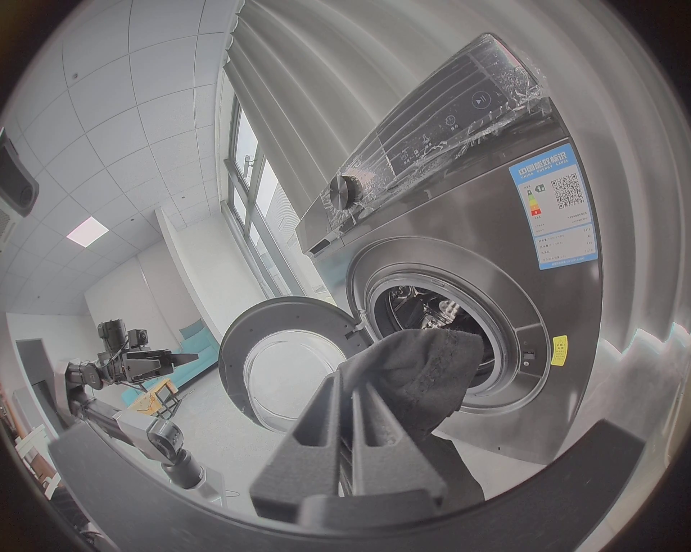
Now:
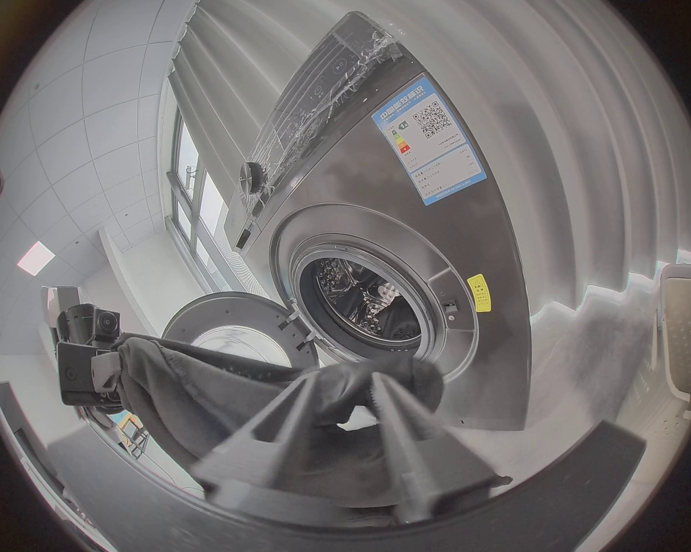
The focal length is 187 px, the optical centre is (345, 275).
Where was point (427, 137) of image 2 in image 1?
[559, 207]
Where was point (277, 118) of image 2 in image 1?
[388, 136]
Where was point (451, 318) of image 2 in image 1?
[526, 364]
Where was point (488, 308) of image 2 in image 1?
[561, 364]
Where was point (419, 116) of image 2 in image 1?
[557, 184]
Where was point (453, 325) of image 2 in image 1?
[525, 369]
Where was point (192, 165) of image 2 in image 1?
[251, 154]
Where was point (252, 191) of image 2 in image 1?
[345, 207]
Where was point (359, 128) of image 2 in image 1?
[491, 176]
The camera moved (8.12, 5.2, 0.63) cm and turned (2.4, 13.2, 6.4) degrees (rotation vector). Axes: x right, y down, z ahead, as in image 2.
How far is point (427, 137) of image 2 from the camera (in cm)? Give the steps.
In image 1: (559, 207)
Lens distortion: too large to triangulate
Estimated depth: about 13.9 cm
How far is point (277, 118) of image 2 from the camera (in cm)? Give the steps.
In image 1: (388, 136)
Lens distortion: too large to triangulate
Estimated depth: about 20.4 cm
